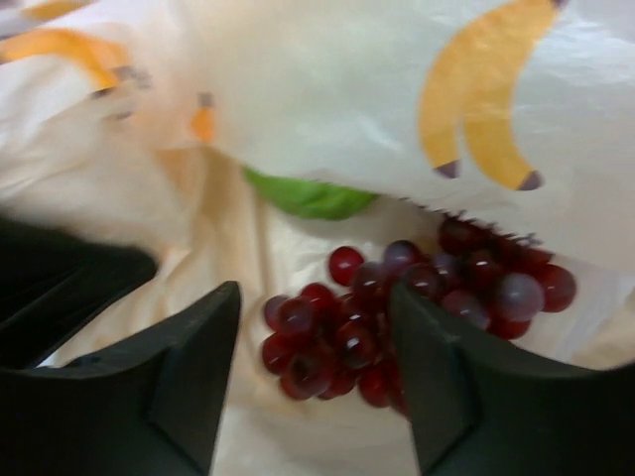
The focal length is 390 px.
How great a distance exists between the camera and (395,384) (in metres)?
0.17

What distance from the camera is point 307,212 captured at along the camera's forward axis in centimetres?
18.1

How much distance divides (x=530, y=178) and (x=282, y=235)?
13.7cm

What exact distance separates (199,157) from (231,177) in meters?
0.02

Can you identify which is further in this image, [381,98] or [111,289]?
[111,289]

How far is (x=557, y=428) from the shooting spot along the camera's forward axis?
2.01 inches

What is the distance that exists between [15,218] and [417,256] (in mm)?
160

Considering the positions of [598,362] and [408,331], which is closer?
[408,331]

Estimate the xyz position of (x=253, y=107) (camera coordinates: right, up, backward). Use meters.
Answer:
(-0.023, 0.048, -0.146)

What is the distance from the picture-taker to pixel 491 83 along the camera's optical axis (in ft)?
0.33

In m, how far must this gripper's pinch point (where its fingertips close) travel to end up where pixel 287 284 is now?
0.07

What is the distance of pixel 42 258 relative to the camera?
146 mm

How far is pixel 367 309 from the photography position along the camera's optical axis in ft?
0.56

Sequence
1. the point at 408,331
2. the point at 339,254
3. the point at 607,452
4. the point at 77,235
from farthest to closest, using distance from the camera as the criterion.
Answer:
the point at 339,254 → the point at 77,235 → the point at 408,331 → the point at 607,452

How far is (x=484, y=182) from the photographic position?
0.372ft

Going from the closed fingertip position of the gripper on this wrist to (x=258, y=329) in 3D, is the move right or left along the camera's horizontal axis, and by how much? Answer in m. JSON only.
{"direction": "left", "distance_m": 0.031}

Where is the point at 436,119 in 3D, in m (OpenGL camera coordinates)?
(0.035, 0.033, -0.111)

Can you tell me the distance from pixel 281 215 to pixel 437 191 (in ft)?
0.38

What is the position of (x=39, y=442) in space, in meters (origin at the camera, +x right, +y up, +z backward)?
(-0.035, -0.027, -0.050)

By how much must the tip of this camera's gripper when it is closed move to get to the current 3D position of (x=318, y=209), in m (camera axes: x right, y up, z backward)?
(0.002, 0.033, -0.027)

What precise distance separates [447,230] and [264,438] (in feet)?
0.53

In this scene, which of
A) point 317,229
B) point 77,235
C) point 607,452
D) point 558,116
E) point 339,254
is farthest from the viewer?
point 317,229

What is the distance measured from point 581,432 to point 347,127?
10.1 cm

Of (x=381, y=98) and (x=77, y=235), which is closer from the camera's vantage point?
(x=381, y=98)

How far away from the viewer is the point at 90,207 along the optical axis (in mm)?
156

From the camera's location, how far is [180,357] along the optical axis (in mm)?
89

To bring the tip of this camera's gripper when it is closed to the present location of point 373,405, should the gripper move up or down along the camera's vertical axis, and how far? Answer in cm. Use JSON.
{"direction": "down", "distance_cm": 5.8}
